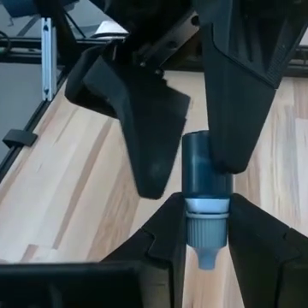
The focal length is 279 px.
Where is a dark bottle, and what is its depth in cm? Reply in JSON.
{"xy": [204, 175], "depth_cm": 9.8}
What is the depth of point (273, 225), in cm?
7.6
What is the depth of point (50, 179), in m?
0.435
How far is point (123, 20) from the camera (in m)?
0.147
